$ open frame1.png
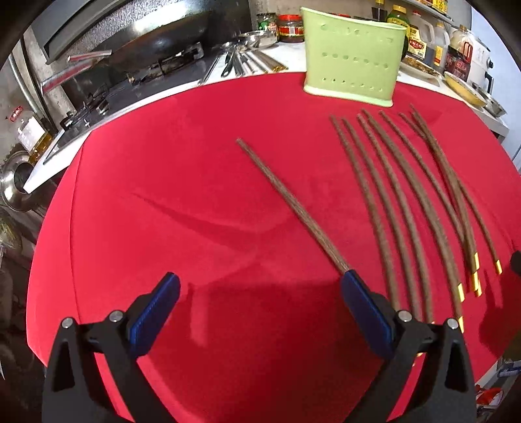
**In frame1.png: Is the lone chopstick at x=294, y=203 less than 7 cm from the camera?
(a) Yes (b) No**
b

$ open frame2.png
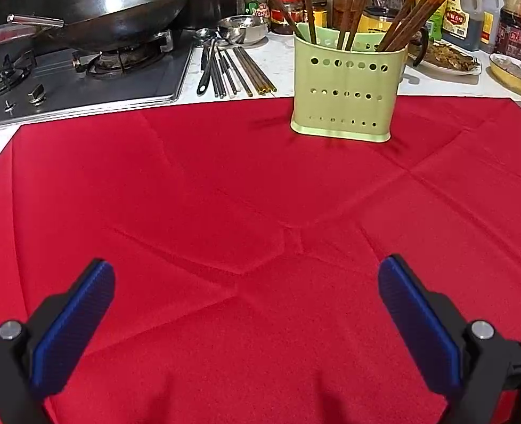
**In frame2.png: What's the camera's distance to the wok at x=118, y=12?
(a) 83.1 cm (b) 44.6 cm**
b

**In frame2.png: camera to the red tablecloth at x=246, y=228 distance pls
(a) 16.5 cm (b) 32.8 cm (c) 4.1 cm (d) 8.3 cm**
b

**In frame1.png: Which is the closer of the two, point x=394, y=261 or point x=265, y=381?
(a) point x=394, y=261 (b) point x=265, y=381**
b

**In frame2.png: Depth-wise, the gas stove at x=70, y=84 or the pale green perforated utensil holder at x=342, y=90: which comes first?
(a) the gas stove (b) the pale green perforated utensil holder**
b

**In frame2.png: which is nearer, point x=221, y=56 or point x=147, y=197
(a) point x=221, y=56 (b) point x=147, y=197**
b

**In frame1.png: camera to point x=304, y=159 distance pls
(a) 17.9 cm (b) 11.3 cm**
a

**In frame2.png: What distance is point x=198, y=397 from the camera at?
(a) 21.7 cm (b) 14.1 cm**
a

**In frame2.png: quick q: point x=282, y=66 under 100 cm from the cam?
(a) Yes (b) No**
a

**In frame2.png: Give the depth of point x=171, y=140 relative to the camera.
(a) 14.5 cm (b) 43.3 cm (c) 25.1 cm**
b

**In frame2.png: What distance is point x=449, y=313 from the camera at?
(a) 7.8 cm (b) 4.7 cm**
a

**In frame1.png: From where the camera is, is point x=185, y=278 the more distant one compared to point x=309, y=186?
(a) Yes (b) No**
b

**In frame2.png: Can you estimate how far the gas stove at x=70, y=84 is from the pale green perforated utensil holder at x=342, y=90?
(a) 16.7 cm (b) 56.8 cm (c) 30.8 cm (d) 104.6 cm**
b

